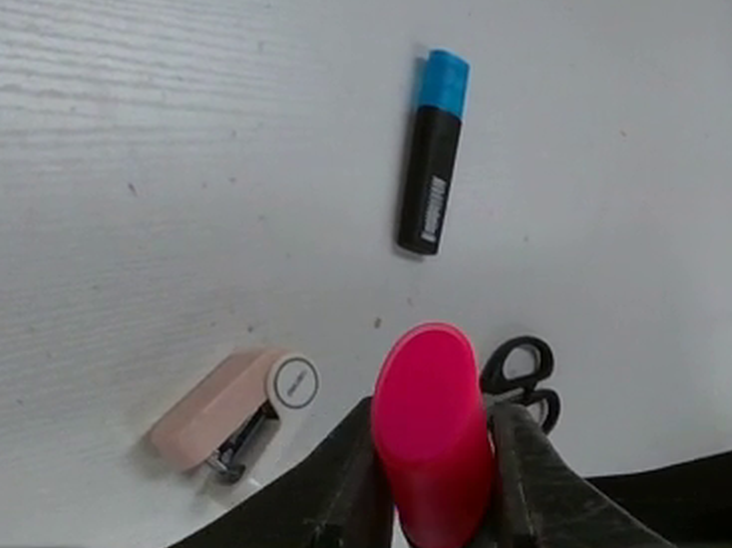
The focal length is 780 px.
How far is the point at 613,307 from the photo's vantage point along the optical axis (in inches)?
20.61

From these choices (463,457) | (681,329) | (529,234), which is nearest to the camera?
(463,457)

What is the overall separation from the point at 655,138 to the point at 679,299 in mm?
126

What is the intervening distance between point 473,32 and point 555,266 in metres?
0.147

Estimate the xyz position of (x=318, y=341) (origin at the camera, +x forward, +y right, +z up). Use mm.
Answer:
(363, -21, -31)

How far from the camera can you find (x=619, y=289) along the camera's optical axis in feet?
1.741

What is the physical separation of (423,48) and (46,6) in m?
0.189

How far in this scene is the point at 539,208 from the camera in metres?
0.477

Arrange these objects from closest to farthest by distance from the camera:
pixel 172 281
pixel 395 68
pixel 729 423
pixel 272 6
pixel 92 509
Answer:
1. pixel 92 509
2. pixel 172 281
3. pixel 272 6
4. pixel 395 68
5. pixel 729 423

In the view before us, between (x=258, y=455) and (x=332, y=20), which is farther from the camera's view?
(x=332, y=20)

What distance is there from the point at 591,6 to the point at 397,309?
0.276 meters

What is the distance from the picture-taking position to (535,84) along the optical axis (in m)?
0.481

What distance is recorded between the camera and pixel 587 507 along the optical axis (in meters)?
0.087

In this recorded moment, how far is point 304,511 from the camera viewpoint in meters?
0.091

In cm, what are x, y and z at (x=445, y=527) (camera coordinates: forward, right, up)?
(12.1, 1.3, -4.0)

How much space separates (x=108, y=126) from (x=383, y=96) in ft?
0.466

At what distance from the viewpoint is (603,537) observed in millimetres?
77

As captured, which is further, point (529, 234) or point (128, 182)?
point (529, 234)

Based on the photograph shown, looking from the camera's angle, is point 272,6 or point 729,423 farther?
point 729,423

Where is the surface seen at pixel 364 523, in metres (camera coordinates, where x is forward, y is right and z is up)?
(0.108, 0.000, -0.035)

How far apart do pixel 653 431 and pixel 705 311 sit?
12.6 centimetres

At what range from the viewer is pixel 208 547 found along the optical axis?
81 millimetres

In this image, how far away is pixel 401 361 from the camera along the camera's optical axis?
118 mm
